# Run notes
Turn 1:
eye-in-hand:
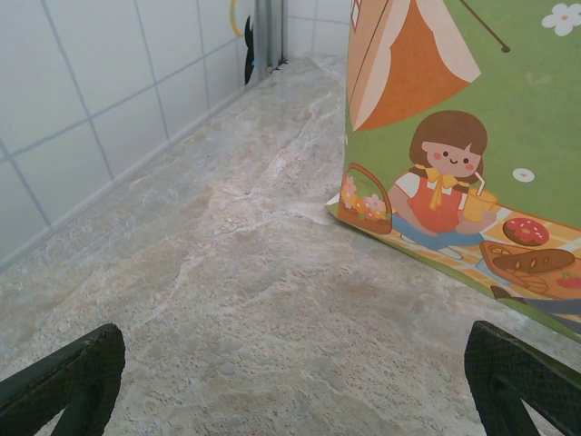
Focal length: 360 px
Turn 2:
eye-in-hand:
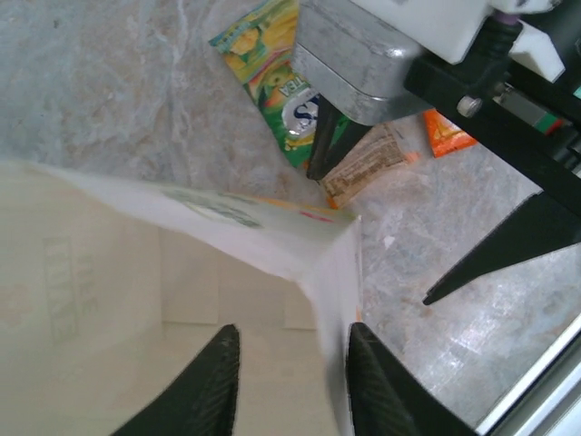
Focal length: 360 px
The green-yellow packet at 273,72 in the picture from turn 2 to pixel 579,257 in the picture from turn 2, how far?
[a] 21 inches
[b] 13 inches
[b]
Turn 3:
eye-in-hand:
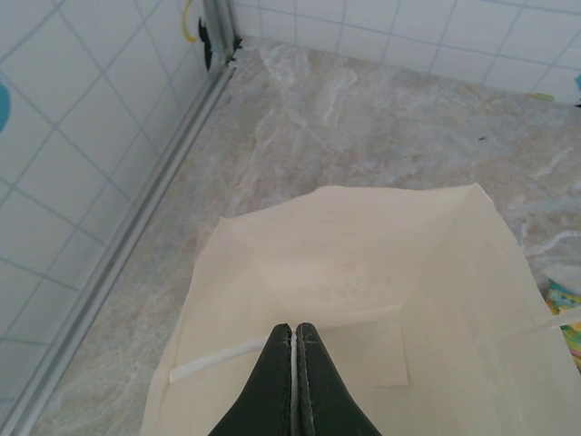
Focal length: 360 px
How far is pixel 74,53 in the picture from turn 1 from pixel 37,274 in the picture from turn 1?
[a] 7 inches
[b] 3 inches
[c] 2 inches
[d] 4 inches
[a]
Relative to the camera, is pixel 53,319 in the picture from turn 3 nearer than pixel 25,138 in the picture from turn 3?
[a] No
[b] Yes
[a]
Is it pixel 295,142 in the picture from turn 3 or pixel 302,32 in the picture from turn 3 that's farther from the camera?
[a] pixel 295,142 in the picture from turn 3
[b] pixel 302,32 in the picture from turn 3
[b]
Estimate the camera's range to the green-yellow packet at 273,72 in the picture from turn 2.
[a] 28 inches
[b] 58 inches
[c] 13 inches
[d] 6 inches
[c]
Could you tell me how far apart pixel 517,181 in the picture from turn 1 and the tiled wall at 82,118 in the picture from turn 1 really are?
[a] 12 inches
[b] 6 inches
[a]
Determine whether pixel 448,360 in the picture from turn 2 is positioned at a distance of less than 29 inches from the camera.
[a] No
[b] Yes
[b]
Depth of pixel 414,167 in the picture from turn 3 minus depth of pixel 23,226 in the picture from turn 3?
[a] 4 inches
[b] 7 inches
[a]
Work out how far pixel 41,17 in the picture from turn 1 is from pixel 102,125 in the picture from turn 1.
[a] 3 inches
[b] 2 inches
[a]
